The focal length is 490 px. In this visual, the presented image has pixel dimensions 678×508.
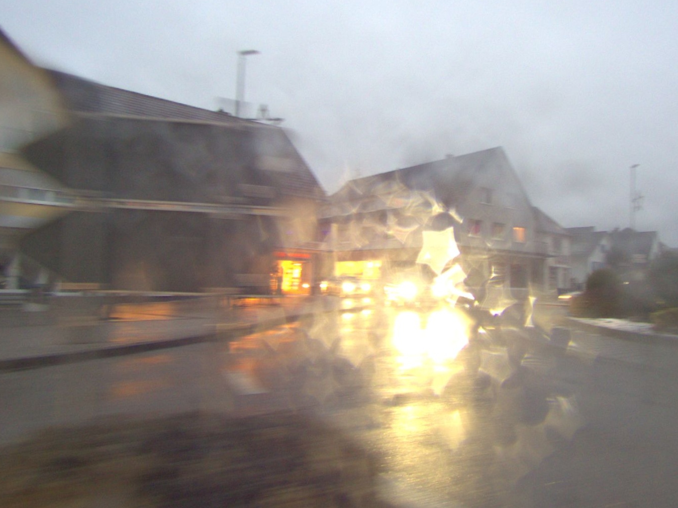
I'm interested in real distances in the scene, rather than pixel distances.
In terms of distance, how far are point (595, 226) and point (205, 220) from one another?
65.7 meters

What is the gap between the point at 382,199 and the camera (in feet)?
154

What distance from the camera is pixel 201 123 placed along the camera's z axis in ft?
9.19

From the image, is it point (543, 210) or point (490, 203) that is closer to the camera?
point (490, 203)

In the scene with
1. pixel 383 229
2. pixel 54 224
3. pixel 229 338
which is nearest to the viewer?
pixel 54 224

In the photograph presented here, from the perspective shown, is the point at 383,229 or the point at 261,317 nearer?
the point at 261,317

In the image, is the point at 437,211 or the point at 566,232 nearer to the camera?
the point at 437,211

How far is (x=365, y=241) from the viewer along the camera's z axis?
4867 centimetres

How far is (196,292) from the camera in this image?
2.68 meters

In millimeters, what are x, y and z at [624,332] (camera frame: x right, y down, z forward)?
(6076, 1596, 10177)

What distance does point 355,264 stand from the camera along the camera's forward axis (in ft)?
164

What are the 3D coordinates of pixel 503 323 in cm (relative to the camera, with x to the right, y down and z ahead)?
(405, 164, 1194)

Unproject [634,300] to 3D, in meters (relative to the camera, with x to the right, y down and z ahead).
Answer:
(8.11, 1.22, 13.12)

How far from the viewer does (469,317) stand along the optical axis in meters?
13.9

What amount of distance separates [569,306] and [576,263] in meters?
48.3

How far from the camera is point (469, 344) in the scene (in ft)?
29.8

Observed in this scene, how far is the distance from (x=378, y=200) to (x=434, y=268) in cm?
960

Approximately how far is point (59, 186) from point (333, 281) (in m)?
32.6

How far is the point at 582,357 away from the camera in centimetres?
779

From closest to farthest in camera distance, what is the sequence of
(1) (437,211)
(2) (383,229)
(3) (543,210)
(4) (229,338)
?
(4) (229,338), (1) (437,211), (2) (383,229), (3) (543,210)

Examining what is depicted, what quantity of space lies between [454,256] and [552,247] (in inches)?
609

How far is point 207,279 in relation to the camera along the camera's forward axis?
274 cm

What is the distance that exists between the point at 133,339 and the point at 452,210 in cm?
3387
